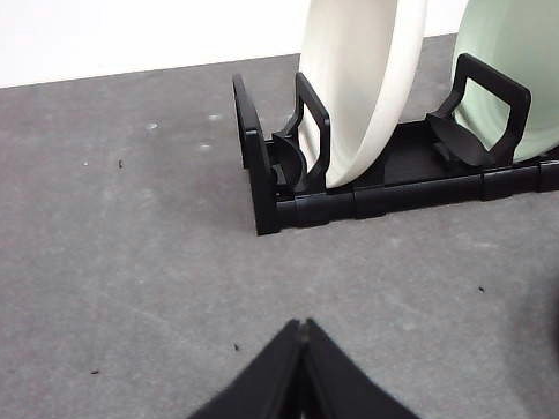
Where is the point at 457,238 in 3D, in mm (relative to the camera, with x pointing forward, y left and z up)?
(347, -119, -19)

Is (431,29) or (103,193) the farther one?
(431,29)

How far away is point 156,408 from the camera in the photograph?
252 millimetres

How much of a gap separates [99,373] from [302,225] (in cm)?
16.4

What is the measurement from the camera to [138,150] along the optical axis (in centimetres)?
50.1

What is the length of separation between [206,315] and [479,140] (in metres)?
0.266

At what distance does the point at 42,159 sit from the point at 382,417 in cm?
48.4

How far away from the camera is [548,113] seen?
0.375 metres

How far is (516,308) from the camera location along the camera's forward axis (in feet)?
0.940

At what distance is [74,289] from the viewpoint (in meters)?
0.332

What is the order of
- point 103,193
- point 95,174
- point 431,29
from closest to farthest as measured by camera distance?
1. point 103,193
2. point 95,174
3. point 431,29

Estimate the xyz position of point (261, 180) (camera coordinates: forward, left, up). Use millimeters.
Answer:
(348, 12, 19)

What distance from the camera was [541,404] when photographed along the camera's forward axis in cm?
23.4

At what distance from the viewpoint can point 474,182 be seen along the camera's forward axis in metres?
0.378

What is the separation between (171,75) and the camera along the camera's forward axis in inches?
27.18

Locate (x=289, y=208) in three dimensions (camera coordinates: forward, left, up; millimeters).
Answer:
(365, -7, 1)

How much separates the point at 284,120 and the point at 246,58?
0.767 ft

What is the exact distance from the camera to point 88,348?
0.288 m

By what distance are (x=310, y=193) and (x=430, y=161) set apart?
0.126 metres

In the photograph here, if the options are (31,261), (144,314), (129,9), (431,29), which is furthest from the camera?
(431,29)

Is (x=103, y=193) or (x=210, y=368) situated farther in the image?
(x=103, y=193)

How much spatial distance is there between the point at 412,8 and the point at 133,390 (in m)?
0.242

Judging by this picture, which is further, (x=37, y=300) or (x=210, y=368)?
(x=37, y=300)
